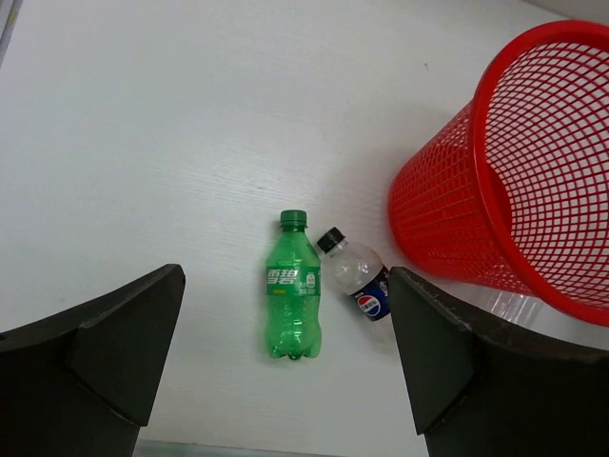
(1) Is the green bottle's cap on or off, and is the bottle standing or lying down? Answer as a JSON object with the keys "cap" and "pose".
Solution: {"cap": "on", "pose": "lying down"}
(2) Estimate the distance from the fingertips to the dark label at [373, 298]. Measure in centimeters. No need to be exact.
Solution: Roughly 28 centimetres.
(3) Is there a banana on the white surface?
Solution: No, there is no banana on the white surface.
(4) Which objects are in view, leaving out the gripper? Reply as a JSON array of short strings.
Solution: ["green plastic bottle", "clear plastic bottle with a dark blue label", "red mesh basket", "white table"]
